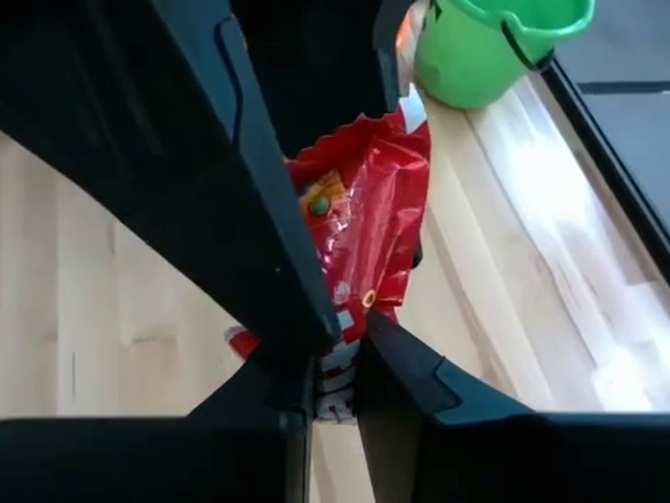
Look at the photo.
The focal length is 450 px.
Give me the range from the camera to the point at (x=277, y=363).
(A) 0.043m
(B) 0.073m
B
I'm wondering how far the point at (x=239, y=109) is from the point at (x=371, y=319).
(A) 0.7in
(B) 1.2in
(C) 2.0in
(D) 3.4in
C
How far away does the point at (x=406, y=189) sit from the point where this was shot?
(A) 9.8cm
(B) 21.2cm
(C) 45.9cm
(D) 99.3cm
A
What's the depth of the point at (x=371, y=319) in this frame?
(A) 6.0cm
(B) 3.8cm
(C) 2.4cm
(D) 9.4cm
D
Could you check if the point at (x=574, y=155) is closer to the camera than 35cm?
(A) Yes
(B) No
B
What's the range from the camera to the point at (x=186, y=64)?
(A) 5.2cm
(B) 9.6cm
A
